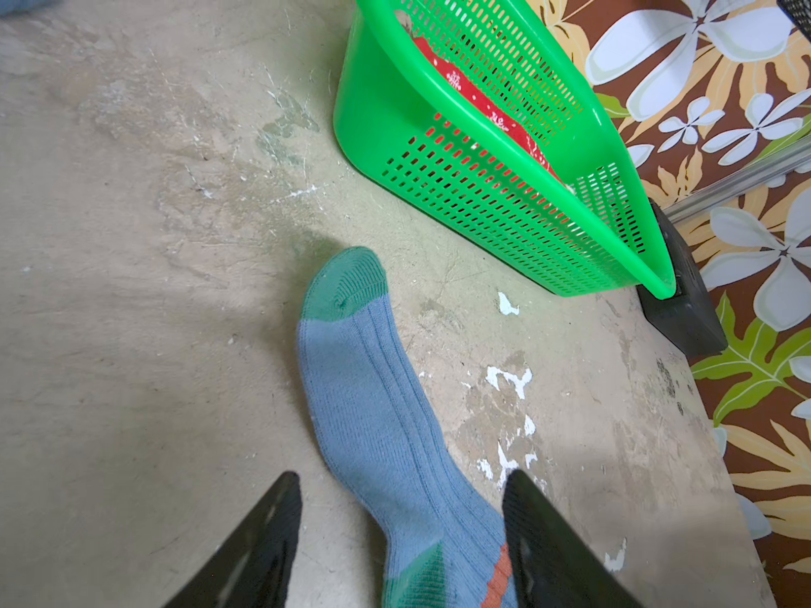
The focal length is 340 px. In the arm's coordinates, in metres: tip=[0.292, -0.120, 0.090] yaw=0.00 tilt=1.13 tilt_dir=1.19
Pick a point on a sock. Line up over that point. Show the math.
Sock: at (376, 425)
Going straight down, the gripper lands at: (297, 500)
Offset right in the image ≈ 0.030 m
Offset up in the image ≈ 0.031 m
Image right, in the arm's axes = (cos(yaw), sin(yaw)) = (cos(0.00), sin(0.00)) = (1.000, 0.000)
Image up, in the arm's axes = (-sin(yaw), cos(yaw)) = (0.000, 1.000)
Move = offset right * image right + offset up * image up = 0.030 * (1.000, 0.000) + 0.031 * (0.000, 1.000) = (0.030, 0.031) m
Target = tip + move = (0.292, -0.120) + (0.030, 0.031) = (0.322, -0.089) m
Length of the move = sqrt(0.030^2 + 0.031^2) = 0.043 m
Lined up before moving (within 0.02 m)? 0.043 >= 0.02, so no
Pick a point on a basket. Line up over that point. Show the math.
Basket: at (518, 60)
Going straight down, the gripper lands at: (297, 500)
Offset right in the image ≈ 0.154 m
Offset up in the image ≈ 0.397 m
Image right, in the arm's axes = (cos(yaw), sin(yaw)) = (cos(0.00), sin(0.00)) = (1.000, 0.000)
Image up, in the arm's axes = (-sin(yaw), cos(yaw)) = (0.000, 1.000)
Move = offset right * image right + offset up * image up = 0.154 * (1.000, 0.000) + 0.397 * (0.000, 1.000) = (0.154, 0.397) m
Target = tip + move = (0.292, -0.120) + (0.154, 0.397) = (0.446, 0.277) m
Length of the move = sqrt(0.154^2 + 0.397^2) = 0.426 m
Lined up before moving (within 0.02 m)? 0.426 >= 0.02, so no
